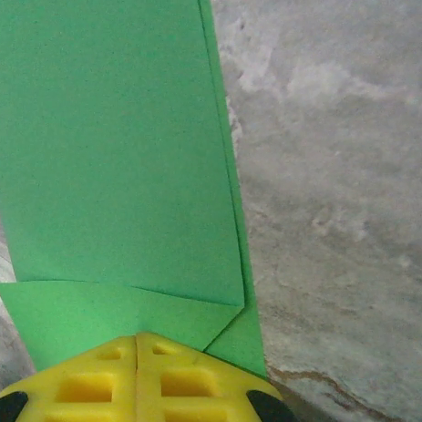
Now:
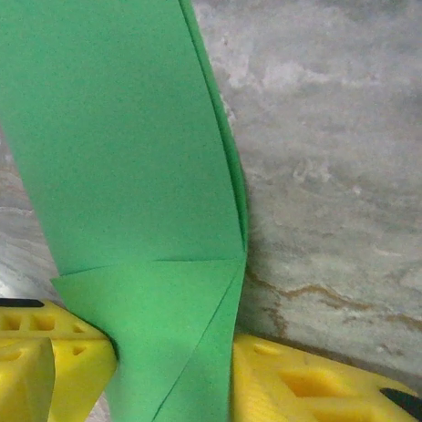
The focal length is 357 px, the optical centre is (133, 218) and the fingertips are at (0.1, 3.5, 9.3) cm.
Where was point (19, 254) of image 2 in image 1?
out of view
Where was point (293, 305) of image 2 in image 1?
[286, 389]
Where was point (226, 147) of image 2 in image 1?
[228, 170]
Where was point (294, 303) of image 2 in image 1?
[289, 388]
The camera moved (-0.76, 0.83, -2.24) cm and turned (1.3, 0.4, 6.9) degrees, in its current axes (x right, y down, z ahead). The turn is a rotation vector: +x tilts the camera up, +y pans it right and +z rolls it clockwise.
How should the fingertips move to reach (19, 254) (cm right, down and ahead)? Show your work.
Match in image 1: out of view, so can't triangulate
Estimated depth ~ 18.4 cm
Right of the camera = (x - centre x) * depth / focal length = (19 - 133) * 18.4 / 357 = -5.9 cm
Down from the camera = (y - centre y) * depth / focal length = (254 - 218) * 18.4 / 357 = 1.9 cm
From the fingertips = (right, down, depth) - fingertips = (-5.9, 1.9, 18.4) - (0.1, 3.5, 9.3) = (-6.0, -1.6, 9.1) cm
If I closed now, would that point be between the fingertips? no
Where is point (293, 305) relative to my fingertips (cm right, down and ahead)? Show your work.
Match in image 1: (286, 389)
Lens distortion: small
With the camera's turn undone = (286, 389) rotated by (-1.3, -0.4, -6.9) degrees = (305, 379)
Shift in y = 379 - 305 = 74 px
Pixels from centre = 379 - 218 = 161 px
Depth = (focal length * move down - pixels from centre * move ahead) / shift = (357 * 0.83 - 161 * (-2.24)) / 74 = (296.31 - (-360.64)) / 74 = 656.95 / 74 = 8.9 cm
Right of the camera = (x - centre x) * depth / focal length = (293 - 133) * 8.9 / 357 = 4.0 cm
Down from the camera = (y - centre y) * depth / focal length = (305 - 218) * 8.9 / 357 = 2.2 cm
From the fingertips = (right, down, depth) - fingertips = (4.0, 2.2, 8.9) - (0.1, 3.5, 9.3) = (3.9, -1.3, -0.4) cm
If I closed now, would that point be between the fingertips? maybe
